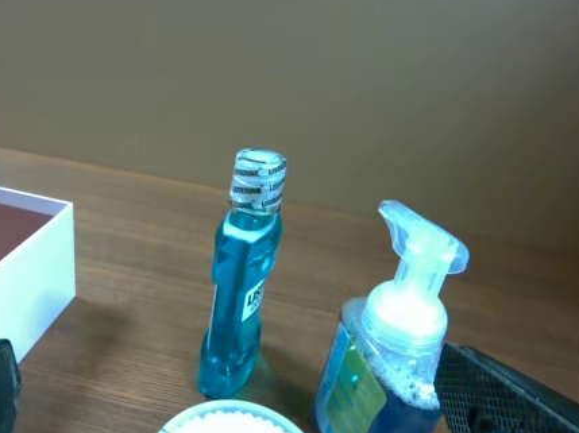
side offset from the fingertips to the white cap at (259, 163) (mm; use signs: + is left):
-11
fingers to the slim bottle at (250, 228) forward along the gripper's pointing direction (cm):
15.8
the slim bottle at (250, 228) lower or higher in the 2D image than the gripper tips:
higher
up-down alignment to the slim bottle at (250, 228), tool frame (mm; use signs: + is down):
51
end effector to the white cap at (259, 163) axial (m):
0.168
